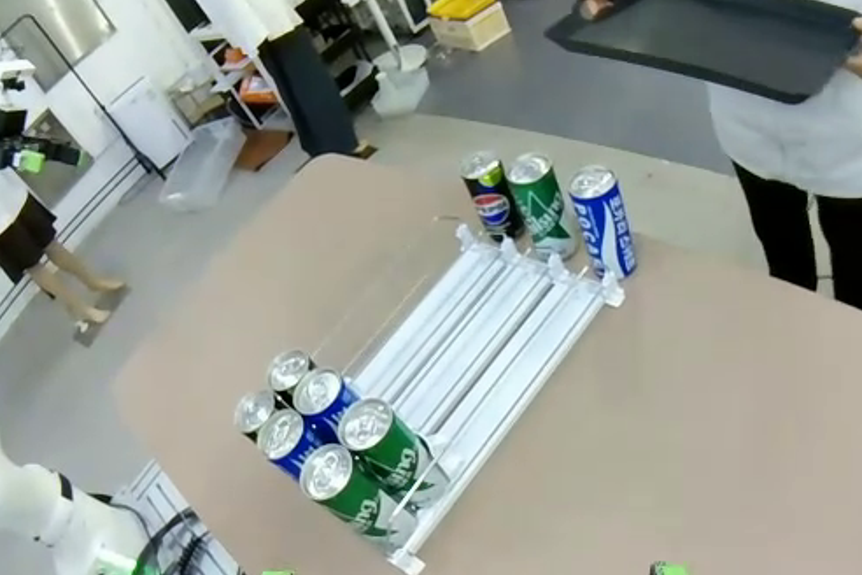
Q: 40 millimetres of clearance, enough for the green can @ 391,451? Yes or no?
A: No
